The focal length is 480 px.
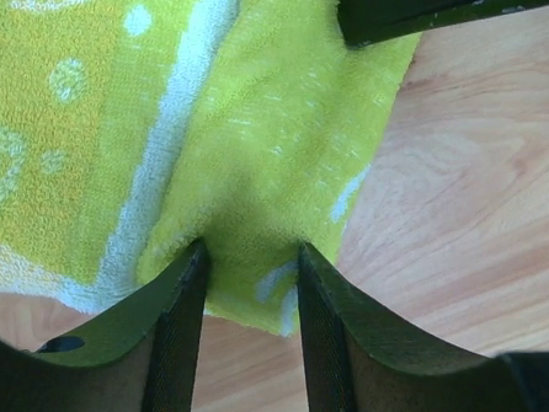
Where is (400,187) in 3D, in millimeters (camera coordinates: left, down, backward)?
(-42, -6, -164)

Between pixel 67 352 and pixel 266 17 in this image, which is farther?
pixel 266 17

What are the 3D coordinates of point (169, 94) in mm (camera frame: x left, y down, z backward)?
(31, -33, -141)

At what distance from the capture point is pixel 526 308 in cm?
17.4

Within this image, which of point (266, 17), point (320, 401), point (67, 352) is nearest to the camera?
point (67, 352)

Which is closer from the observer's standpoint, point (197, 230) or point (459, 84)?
point (197, 230)

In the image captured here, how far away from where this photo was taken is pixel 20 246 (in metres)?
0.142

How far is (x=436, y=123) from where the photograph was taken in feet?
0.533

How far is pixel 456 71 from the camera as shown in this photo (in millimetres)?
161

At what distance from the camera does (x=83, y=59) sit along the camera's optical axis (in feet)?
0.446

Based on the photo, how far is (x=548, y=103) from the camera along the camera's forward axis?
166 mm

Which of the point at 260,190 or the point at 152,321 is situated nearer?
the point at 152,321

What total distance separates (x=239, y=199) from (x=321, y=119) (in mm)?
33

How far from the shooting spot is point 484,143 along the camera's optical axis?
0.165 metres

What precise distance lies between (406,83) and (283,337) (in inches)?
3.74

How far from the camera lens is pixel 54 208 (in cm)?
13.9

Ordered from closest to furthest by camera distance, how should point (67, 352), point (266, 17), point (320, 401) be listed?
point (67, 352), point (320, 401), point (266, 17)

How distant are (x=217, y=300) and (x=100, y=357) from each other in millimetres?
83

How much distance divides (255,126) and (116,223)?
0.167 feet

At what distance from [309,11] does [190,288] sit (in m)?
0.082

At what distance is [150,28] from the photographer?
0.137 m

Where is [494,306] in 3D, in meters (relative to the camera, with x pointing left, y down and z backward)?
(-0.077, 0.036, -0.173)
